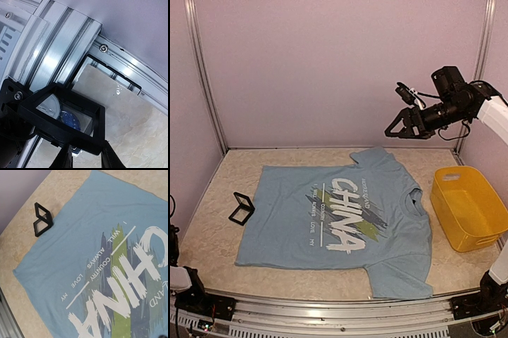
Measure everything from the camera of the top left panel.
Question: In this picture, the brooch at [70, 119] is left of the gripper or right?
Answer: Left, as far as I can tell.

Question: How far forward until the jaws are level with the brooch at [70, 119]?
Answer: 0.046 m.

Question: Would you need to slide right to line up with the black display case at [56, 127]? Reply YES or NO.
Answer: NO

